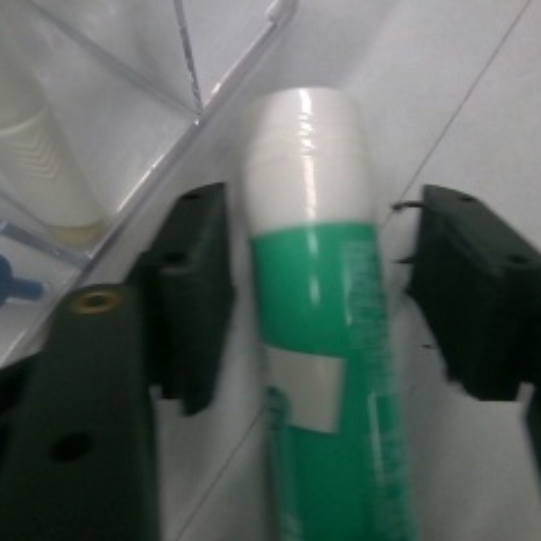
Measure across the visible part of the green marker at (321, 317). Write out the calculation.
Actual span ≈ 2.3 cm
Endpoints: (258, 325), (386, 310)
Apparent span = √((386 − 258)² + (325 − 310)²) = 129 px
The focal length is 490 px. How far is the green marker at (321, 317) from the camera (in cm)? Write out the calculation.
Distance = focal length × actual span / apparent span = 490 × 2.3 / 129 = 8.7 cm
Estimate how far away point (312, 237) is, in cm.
8.8
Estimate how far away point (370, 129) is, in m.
0.116
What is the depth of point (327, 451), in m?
0.078
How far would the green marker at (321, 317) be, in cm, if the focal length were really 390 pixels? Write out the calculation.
Distance = focal length × actual span / apparent span = 390 × 2.3 / 129 = 7.0 cm
